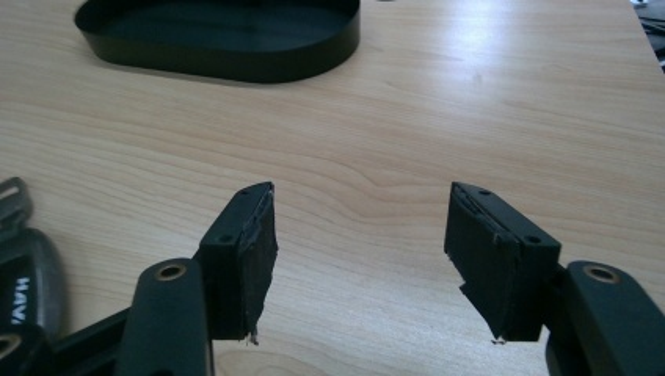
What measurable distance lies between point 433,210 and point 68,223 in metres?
0.224

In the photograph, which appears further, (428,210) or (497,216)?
(428,210)

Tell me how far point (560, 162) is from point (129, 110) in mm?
325

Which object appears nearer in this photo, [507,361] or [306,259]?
[507,361]

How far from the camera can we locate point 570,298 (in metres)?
0.063

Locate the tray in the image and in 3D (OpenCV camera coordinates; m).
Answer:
(228, 39), at (-0.105, -0.150, 0.344)

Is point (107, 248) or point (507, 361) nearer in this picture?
point (507, 361)

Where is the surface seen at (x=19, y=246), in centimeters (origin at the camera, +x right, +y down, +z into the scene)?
(-16.5, 3.1, 17.9)

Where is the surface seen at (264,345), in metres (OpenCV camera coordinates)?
(-0.031, 0.073, 0.158)

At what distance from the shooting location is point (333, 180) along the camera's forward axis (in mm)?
219

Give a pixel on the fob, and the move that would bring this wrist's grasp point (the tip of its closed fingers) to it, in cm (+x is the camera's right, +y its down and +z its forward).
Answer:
[24, 274], offset (-16.4, 3.8, 5.8)

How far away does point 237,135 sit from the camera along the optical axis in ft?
0.826

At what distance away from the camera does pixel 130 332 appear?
0.052 m

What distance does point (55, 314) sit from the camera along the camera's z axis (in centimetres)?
16.3

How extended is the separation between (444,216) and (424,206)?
13 millimetres

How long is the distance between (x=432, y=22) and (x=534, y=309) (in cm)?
33.9

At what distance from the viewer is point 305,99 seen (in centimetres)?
27.4

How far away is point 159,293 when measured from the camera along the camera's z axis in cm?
6.0

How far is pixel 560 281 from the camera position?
0.068 metres
